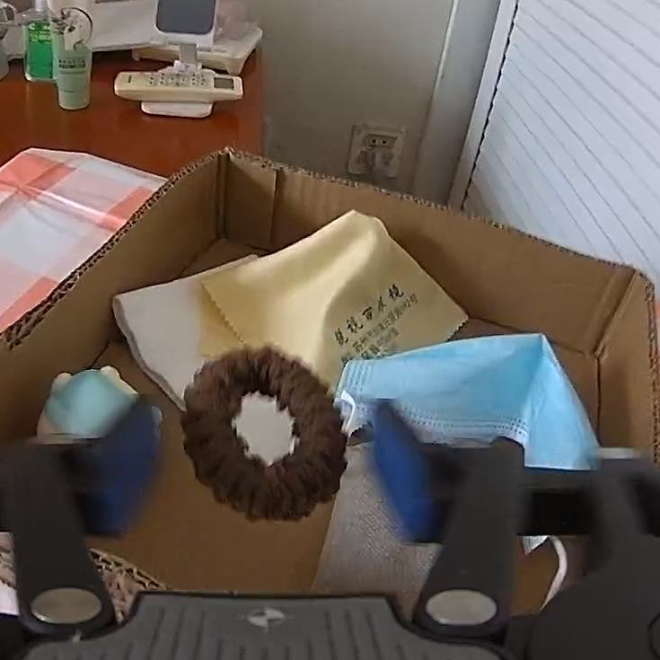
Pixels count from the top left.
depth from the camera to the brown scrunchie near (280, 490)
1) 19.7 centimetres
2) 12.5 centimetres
2
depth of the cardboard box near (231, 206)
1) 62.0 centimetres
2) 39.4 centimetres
2
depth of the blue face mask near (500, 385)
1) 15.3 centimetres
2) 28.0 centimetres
2
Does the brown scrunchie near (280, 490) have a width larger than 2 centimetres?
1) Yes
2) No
1
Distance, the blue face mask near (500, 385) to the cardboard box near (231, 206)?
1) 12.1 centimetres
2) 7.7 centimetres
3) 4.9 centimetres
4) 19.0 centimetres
4
